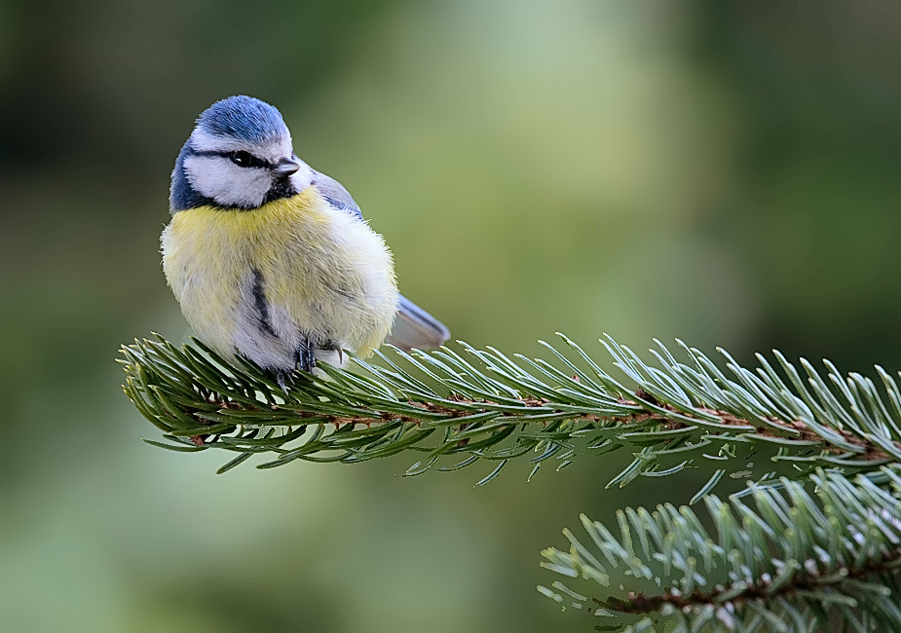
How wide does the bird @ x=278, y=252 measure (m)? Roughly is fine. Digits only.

0.05

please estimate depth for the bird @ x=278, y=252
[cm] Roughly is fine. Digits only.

30

